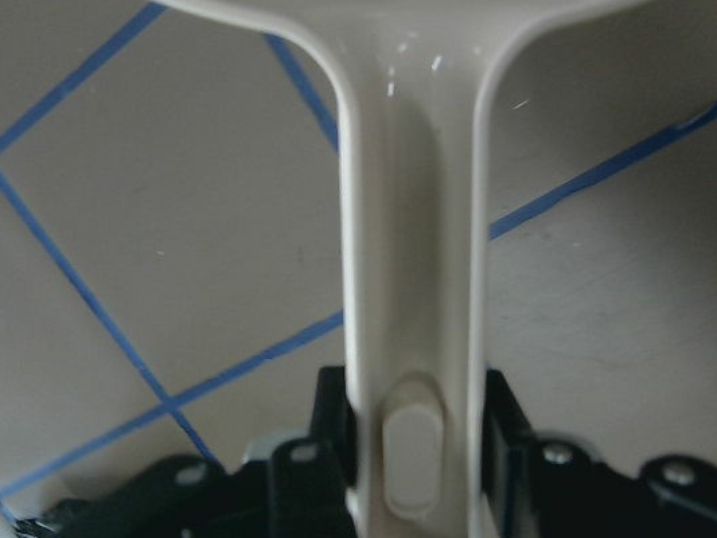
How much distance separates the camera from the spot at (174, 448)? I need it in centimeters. Depth: 48.4 centimeters.
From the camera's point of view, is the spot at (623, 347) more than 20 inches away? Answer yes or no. No
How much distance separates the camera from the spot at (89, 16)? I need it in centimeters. The camera is 40.3 centimeters from the spot at (89, 16).
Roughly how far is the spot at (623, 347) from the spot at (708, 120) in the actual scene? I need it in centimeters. Approximately 14.6 centimeters.
